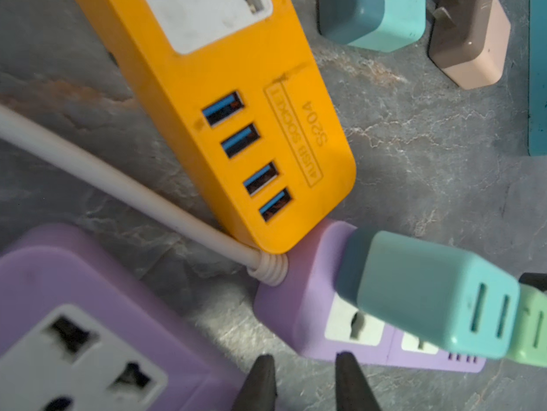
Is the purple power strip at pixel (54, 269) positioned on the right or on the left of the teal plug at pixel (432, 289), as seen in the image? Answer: Left
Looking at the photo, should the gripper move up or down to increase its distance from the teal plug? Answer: Down
